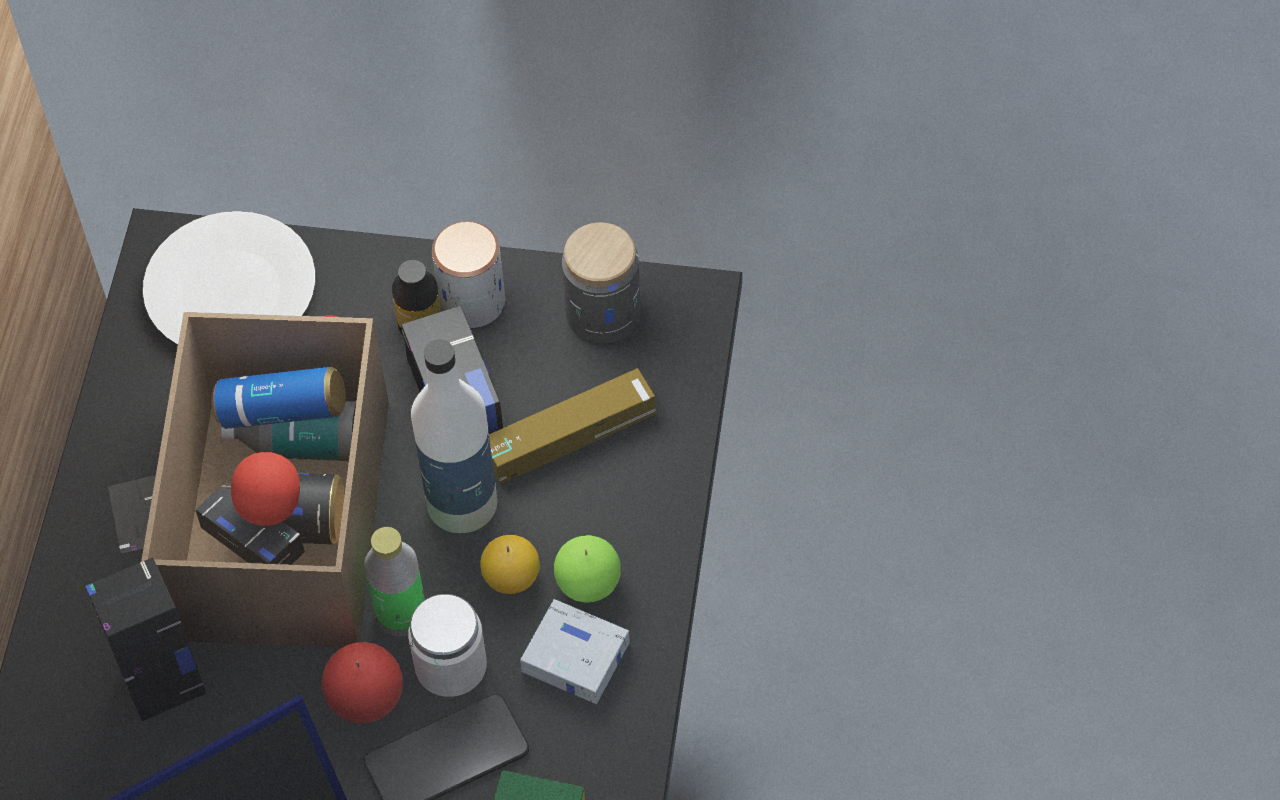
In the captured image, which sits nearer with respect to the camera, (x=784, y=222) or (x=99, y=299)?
(x=99, y=299)

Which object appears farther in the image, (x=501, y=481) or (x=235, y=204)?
(x=235, y=204)

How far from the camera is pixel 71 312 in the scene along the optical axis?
3252 mm

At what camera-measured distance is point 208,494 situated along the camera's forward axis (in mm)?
2985

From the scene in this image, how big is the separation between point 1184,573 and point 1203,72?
0.848 metres

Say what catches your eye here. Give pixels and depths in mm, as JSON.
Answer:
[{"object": "box", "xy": [146, 638], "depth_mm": 2720}]

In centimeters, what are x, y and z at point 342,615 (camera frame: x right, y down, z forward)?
(-30.3, 22.0, 282.5)

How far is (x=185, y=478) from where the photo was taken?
114.97 inches

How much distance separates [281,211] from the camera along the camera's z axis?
4.028 m

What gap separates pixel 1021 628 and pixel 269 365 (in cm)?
117.4

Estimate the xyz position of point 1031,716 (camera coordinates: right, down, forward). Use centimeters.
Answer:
(50.7, 40.9, 358.5)

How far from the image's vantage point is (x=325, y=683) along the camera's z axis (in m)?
2.805

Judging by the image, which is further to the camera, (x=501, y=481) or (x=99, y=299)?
(x=99, y=299)

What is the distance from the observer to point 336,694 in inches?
109.95

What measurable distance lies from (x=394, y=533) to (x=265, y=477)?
14.2 centimetres

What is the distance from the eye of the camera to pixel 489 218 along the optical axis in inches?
158.01

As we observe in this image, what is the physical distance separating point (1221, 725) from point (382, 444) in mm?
1232

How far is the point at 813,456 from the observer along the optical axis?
3794 millimetres
